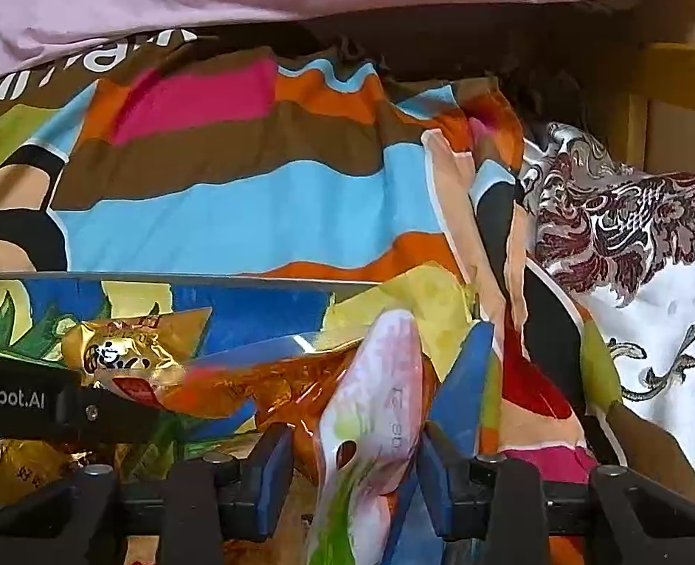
Prompt: Range to the spot at (635, 70)?
Response: Estimated at 467 mm.

Prompt: How far back from the lens is the spot at (245, 283)?
Response: Roughly 306 mm.

Prompt: Determine the additional camera distance of the spot at (477, 32) over the spot at (399, 154).
Response: My estimate is 225 mm.

Prompt: If I'm looking through this camera, how far away is the spot at (415, 218)?
Response: I'd estimate 343 mm.

Prompt: More than 310 mm between the camera and the spot at (554, 145)?
Response: yes

